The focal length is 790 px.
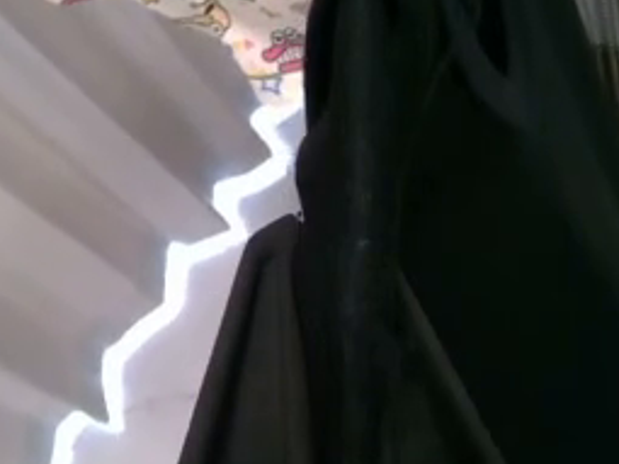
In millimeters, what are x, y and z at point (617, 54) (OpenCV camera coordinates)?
(453, -261, 1214)

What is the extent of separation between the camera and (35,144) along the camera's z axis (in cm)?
129.5

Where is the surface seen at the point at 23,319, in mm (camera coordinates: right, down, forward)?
(-503, 154, 1351)

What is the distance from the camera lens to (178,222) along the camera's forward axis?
154.3cm

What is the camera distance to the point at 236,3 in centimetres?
77.4

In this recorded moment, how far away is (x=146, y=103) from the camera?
1.401 meters

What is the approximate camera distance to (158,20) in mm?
1368

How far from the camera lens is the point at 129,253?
1480 millimetres

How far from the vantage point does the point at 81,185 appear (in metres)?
1.380

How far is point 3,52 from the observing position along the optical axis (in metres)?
1.194

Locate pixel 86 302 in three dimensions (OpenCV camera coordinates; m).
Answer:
(-0.415, 0.132, 1.444)

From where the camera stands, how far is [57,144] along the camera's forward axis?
132.3cm
